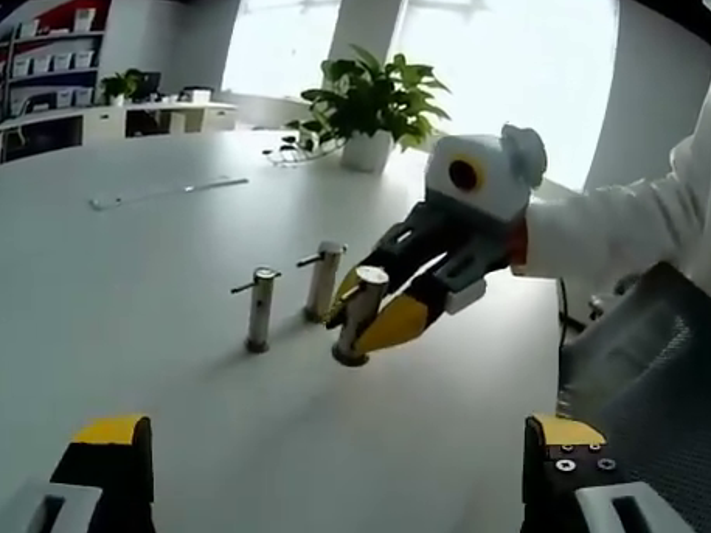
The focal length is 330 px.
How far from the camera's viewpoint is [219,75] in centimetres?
360.1

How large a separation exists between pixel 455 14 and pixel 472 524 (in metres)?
2.99

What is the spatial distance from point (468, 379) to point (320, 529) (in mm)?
173

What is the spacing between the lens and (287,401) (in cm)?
19.4

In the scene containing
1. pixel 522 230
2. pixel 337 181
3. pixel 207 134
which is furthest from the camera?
pixel 207 134

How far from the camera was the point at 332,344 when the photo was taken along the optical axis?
25.4 cm

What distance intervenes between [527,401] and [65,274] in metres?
0.44

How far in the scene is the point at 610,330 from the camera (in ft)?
0.89

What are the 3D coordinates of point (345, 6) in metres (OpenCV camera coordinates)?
(-0.041, -2.434, 2.385)

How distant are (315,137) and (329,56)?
7.661 feet

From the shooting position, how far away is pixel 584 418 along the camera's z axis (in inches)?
9.68

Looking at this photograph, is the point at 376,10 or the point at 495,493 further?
the point at 376,10

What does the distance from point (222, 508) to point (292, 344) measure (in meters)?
0.14

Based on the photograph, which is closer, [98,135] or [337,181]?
[337,181]

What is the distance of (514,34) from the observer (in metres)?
1.84

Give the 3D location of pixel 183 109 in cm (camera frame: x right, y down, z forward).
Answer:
(-179.4, -170.5, 288.8)

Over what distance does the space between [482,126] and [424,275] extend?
2.46 meters

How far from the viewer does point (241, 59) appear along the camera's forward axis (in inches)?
133.27

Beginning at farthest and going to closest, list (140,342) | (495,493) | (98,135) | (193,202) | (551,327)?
(98,135) > (193,202) > (551,327) > (140,342) > (495,493)

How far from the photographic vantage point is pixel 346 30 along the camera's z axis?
2.46 metres

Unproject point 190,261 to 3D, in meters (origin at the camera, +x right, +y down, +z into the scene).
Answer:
(-0.166, -0.006, 0.303)

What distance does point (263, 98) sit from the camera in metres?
3.31

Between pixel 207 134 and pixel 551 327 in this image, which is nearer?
pixel 551 327
